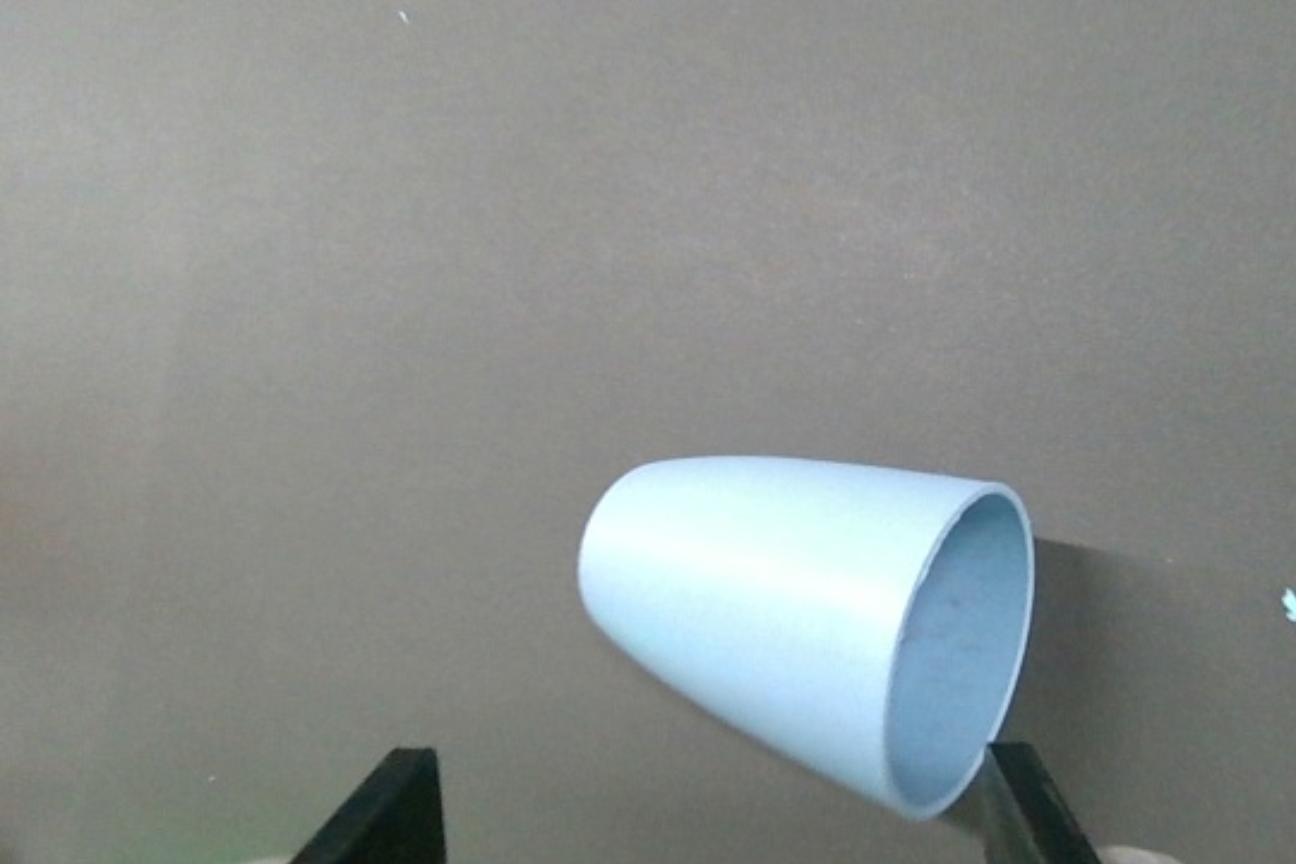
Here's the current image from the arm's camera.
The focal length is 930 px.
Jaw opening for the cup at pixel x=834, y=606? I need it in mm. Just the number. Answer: 70
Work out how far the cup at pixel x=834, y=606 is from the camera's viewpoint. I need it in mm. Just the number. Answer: 196
